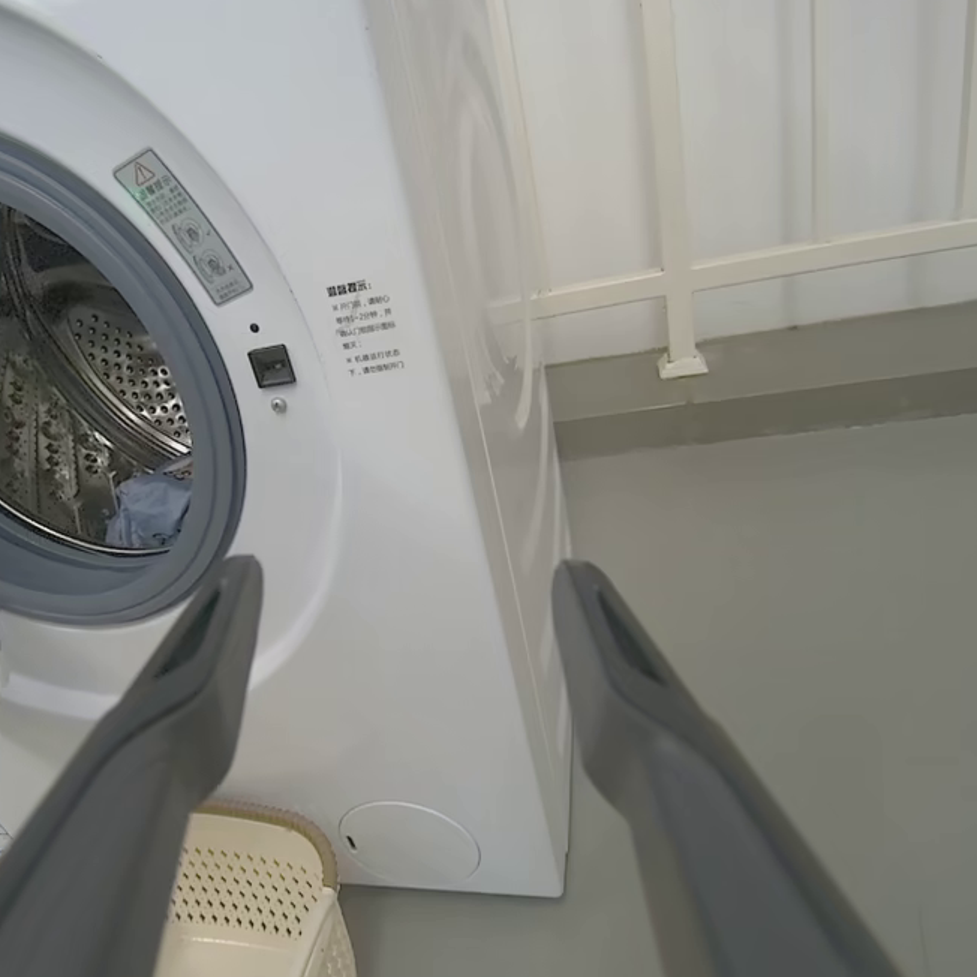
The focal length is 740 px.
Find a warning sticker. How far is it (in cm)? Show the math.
Location: (149, 180)
Edges: (132, 159), (239, 296)
Apparent size = √((239 - 132)² + (296 - 159)²) = 174 px
Physical size ≈ 8.2 cm
Depth = focal length · physical size / apparent size = 740 · 8.2 / 174 = 34.9 cm
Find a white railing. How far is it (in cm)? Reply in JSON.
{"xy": [901, 240], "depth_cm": 96.7}
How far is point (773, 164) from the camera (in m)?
0.997
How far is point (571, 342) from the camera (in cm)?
119.2
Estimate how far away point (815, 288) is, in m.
1.124
